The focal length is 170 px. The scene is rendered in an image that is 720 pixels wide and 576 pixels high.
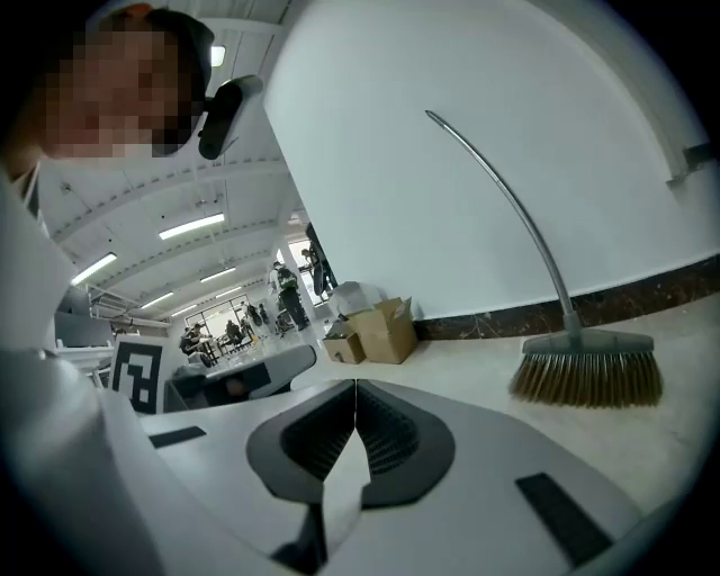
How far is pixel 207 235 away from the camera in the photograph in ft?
10.03

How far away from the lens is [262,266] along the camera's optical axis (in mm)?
4589

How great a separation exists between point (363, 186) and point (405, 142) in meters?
0.27

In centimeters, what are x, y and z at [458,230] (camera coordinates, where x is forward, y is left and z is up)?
(47.5, -31.5, 19.6)

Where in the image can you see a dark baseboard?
[630,298]

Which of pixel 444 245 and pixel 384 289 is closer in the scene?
pixel 444 245

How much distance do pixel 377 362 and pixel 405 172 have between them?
2.468ft

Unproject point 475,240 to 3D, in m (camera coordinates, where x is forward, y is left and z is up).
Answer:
(0.445, -0.353, 0.157)

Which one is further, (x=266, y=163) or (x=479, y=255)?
(x=266, y=163)

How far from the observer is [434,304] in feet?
2.09

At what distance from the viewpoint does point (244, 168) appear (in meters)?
2.06

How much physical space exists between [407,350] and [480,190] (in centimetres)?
59.3

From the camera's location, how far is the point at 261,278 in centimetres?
458.5

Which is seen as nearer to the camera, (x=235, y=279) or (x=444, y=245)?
(x=444, y=245)

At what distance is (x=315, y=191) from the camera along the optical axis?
1.00 m

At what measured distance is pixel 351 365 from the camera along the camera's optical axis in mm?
768

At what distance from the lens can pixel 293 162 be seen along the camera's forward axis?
108.3 cm

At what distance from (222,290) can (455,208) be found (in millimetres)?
5371
